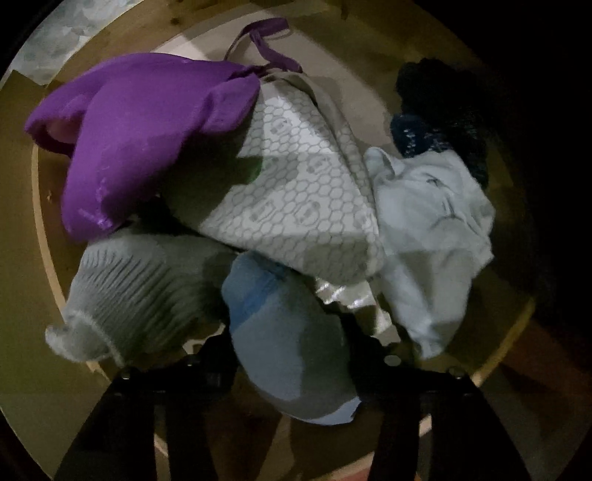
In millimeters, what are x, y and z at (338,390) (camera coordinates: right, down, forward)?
(18, 52, 76)

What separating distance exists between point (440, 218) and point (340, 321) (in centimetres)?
6.2

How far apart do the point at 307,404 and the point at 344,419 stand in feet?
0.081

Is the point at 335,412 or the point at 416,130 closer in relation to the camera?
the point at 335,412

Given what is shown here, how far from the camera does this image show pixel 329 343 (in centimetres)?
8.4

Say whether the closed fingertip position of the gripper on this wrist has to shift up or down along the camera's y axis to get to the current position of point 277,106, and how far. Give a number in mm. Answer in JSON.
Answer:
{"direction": "up", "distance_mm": 91}

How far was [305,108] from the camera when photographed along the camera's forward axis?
7.2 centimetres

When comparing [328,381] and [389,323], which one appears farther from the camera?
[389,323]

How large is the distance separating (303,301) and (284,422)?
102 millimetres

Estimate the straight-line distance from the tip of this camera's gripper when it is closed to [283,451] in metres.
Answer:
0.092

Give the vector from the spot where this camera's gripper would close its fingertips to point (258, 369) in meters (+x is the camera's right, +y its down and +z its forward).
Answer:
(-0.014, 0.007, -0.051)

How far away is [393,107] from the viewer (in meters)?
0.117

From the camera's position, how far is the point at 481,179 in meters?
0.087

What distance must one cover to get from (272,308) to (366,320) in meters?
0.066

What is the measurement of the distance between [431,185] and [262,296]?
8.3 cm

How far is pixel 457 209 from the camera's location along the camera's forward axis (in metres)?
0.079

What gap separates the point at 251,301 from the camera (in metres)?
0.082

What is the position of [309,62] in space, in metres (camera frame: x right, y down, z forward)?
(0.012, -0.134, 0.115)

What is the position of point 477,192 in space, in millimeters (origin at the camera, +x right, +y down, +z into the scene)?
(87, -30, 78)

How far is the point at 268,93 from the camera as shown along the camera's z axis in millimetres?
69

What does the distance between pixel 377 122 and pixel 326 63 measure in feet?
0.191

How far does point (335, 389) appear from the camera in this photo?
0.076 m

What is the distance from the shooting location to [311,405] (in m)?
0.074

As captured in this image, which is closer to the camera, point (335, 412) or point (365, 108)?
point (335, 412)
